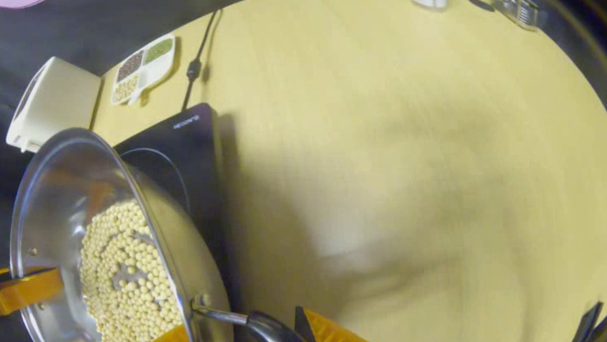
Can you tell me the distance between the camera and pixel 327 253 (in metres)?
0.158

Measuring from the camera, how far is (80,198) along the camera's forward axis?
0.192 meters

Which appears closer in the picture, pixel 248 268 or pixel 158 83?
pixel 248 268

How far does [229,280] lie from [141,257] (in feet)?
0.317

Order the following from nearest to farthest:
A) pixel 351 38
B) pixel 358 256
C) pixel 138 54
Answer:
pixel 358 256, pixel 351 38, pixel 138 54

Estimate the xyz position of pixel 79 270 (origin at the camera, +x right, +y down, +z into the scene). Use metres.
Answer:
(-0.250, 0.120, 0.196)

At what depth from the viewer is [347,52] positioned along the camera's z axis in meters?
0.205

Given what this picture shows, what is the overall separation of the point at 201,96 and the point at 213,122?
0.199ft

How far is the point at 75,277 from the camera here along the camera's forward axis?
192 mm

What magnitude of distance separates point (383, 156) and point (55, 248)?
349mm

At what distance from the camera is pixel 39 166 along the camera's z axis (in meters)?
0.154

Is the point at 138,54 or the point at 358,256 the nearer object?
the point at 358,256

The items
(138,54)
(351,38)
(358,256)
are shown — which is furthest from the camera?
(138,54)

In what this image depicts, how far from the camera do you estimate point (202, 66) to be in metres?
0.242

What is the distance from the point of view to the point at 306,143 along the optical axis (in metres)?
0.185

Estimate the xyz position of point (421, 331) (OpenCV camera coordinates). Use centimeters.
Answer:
(8.1, 10.8, 12.5)

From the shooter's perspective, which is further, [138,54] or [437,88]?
[138,54]

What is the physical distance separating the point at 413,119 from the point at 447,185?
56mm

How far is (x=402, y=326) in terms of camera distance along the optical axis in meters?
0.130

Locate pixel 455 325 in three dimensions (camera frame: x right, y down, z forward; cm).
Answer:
(10.5, 10.3, 12.1)

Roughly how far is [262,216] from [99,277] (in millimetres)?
199

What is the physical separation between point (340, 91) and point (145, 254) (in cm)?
22.1

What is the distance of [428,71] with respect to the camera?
0.601 ft
